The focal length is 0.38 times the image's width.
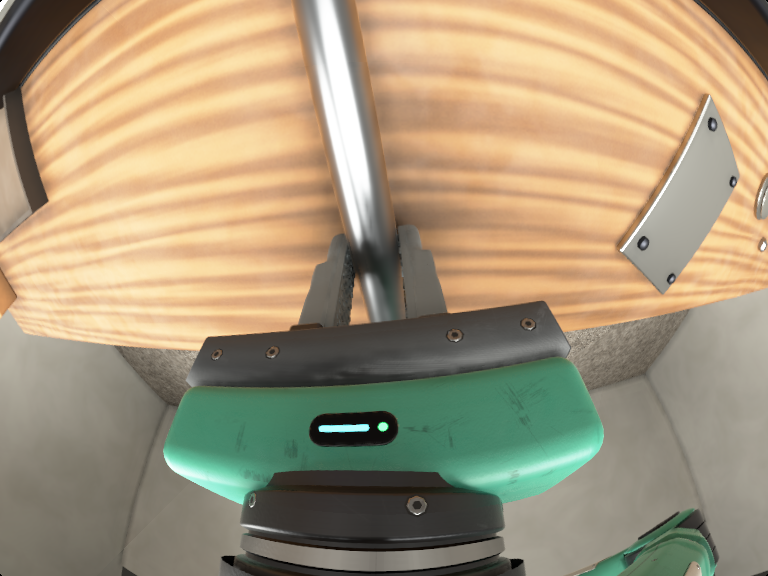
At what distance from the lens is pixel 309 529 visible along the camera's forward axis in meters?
0.03

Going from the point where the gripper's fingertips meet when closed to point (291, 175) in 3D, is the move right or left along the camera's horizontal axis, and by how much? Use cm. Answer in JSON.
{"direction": "left", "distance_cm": 4.8}

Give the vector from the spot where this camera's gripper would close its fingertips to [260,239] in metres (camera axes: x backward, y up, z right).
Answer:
(-0.011, 0.006, -0.076)

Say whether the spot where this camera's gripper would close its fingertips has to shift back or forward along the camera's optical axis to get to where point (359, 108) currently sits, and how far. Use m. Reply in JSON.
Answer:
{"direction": "back", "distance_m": 0.066}

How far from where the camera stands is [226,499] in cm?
139.6

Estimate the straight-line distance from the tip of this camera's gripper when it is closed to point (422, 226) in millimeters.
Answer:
31

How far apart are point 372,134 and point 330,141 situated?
0.057 feet

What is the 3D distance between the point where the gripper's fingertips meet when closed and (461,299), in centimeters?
8.3

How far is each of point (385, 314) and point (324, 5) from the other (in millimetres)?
153

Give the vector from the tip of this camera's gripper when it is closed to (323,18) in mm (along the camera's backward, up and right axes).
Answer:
(91, 74, -18)

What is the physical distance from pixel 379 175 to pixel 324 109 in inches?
1.45

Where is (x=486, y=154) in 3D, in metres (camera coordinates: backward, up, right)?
(-0.142, 0.074, 0.057)

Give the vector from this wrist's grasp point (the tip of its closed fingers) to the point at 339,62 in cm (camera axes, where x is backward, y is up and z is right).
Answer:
(7.9, 5.9, -1.2)

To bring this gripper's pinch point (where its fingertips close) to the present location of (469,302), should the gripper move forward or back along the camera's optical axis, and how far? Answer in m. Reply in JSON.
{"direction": "forward", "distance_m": 0.047}

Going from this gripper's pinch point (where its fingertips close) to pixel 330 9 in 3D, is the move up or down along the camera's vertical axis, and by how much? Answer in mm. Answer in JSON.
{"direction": "up", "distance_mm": 77}

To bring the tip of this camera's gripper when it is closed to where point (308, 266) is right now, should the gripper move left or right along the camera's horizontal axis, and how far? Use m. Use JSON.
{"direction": "left", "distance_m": 0.046}

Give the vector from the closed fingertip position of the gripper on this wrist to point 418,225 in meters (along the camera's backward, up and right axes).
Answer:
(-0.008, 0.013, 0.025)

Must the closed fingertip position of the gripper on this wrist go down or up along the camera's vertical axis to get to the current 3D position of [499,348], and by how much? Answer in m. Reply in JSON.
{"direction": "down", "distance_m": 0.040}

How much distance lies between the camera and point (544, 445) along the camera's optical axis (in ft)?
0.15

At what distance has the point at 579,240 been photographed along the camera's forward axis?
6.90 inches
